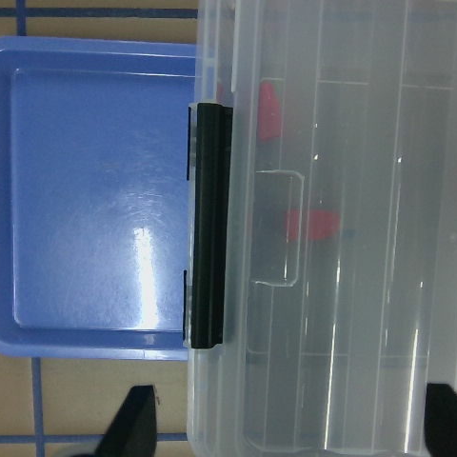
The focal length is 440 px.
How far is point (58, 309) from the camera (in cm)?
49.2
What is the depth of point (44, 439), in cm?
50.6
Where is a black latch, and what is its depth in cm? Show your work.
Location: (214, 118)
Edge pixels: (202, 348), (213, 103)
Size in pixels = √((213 - 202)² + (348 - 103)²) = 245 px
Physical size ≈ 17.5 cm
Distance = focal length × physical size / size in pixels = 440 × 17.5 / 245 = 31.4 cm
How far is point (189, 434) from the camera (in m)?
0.337
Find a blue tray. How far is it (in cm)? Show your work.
Location: (81, 188)
Edge pixels: (76, 356), (85, 40)
Size in pixels = √((85 - 76)² + (356 - 40)²) = 316 px
Physical size ≈ 33.2 cm
Distance = focal length × physical size / size in pixels = 440 × 33.2 / 316 = 46.2 cm
